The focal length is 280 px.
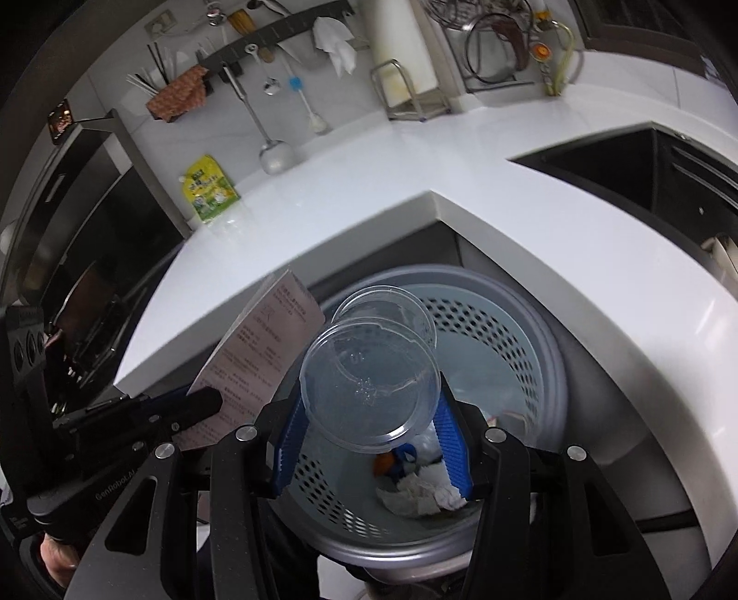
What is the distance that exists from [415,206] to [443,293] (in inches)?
3.59

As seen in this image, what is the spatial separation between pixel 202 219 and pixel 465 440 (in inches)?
33.20

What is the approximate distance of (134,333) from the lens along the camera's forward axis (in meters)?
0.36

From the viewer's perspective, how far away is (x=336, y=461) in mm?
310

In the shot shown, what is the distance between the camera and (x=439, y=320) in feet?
1.03

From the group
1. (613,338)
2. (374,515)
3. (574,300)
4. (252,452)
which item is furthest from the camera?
(374,515)

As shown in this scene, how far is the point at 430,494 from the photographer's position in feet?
1.00

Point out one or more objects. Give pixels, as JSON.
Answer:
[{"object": "clear plastic cup", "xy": [369, 379]}]

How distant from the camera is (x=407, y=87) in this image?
0.46 m

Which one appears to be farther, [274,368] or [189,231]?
[189,231]

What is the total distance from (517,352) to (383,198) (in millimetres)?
201

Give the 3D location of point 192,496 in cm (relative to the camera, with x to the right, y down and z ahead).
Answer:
(-5.5, 5.6, 6.1)

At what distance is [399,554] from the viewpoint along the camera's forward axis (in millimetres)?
121

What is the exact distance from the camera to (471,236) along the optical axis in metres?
0.22

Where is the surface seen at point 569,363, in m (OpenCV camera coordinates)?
(0.142, 0.034, 0.164)

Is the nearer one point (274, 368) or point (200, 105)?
point (274, 368)

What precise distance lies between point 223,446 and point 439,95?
700mm

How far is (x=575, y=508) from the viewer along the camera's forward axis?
43 mm
